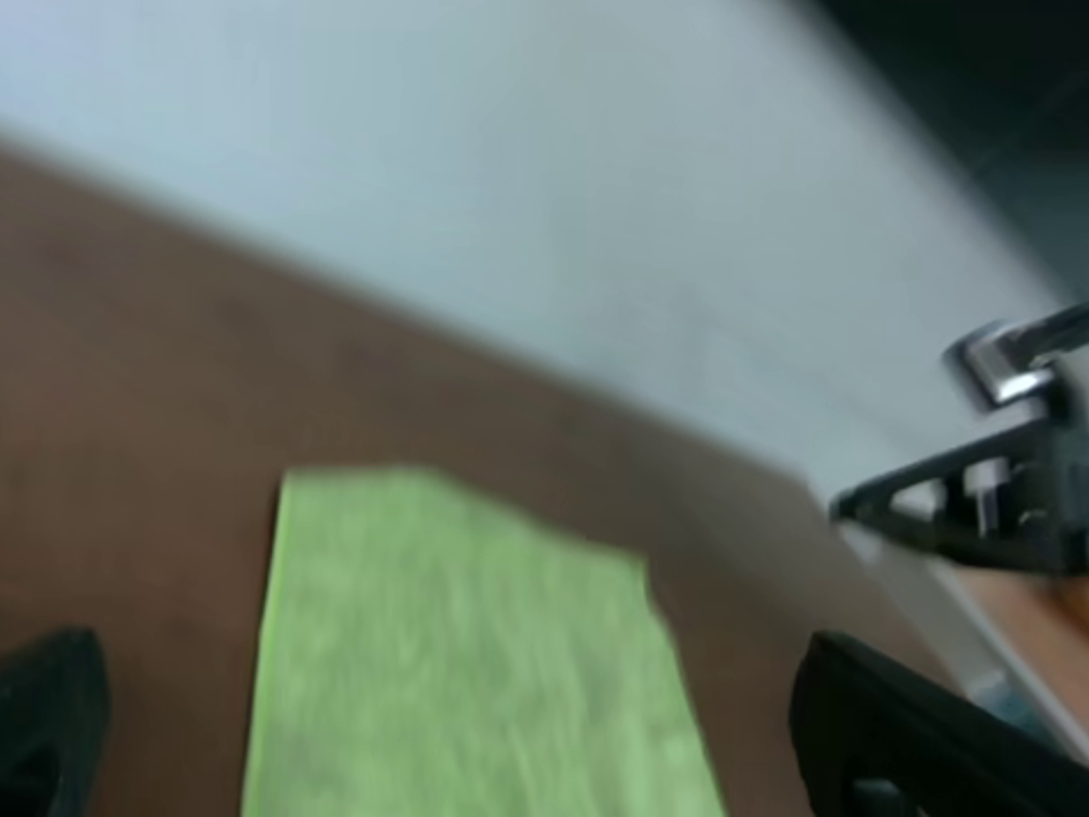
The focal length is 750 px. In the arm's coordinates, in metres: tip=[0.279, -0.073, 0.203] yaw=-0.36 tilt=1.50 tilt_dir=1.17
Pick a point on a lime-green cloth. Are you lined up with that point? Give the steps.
Lime-green cloth: pixel (471, 691)
Going straight down, the gripper lands: below the picture
Error right in the picture ≈ 0.162 m
Error up in the picture ≈ 0.201 m
Picture right, in the arm's axes = (cos(yaw), sin(yaw)) = (cos(-0.36), sin(-0.36)) = (0.936, -0.352)
Picture up, in the arm's axes = (-sin(yaw), cos(yaw)) = (0.352, 0.936)
Move = error right * picture right + error up * picture up = 0.162 * (0.936, -0.352) + 0.201 * (0.352, 0.936) = (0.222, 0.131) m
Goal = tip + move = (0.279, -0.073) + (0.222, 0.131) = (0.501, 0.058) m
Distance to move = sqrt(0.222^2 + 0.131^2) = 0.258 m
Lined up (within 0.02 m)? 0.258 >= 0.02, so no
